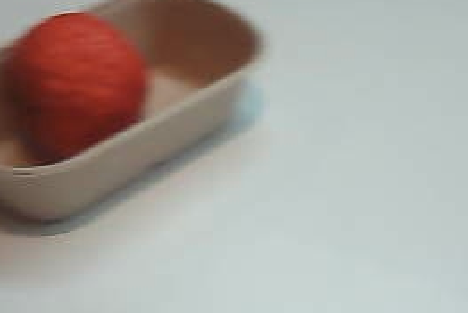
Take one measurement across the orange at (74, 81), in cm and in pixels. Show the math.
Real span ≈ 7.1 cm
Opposite edges: (17, 104), (144, 55)
Apparent span = √((144 - 17)² + (104 - 55)²) = 136 px
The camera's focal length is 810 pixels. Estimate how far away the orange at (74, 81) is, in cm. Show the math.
Depth = focal length · real span / apparent span = 810 · 7.1 / 136 = 42.3 cm
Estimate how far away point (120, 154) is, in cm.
40.9
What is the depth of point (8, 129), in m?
0.466
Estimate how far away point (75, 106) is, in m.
0.415
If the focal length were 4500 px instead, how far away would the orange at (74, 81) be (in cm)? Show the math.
Depth = focal length · real span / apparent span = 4500 · 7.1 / 136 = 234.9 cm
